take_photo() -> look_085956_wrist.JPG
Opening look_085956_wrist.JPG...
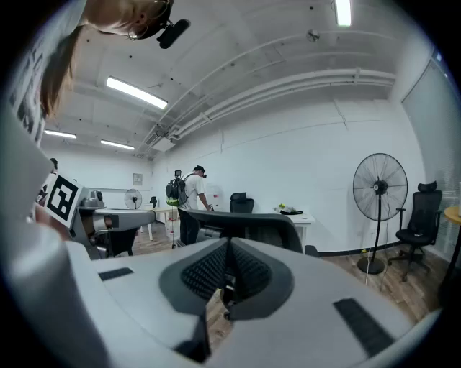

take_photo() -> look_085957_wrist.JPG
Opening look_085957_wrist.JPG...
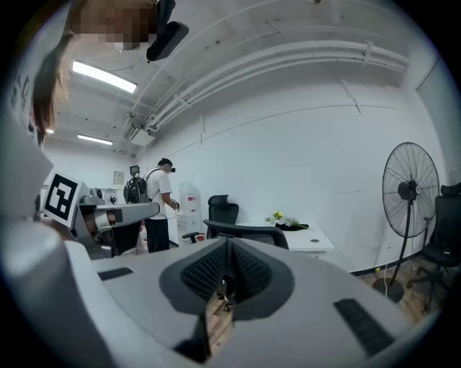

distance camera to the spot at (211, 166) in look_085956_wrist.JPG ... 2.60 meters
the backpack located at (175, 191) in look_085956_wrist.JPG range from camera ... 1.60 meters
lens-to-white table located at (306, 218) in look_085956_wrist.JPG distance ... 1.12 meters
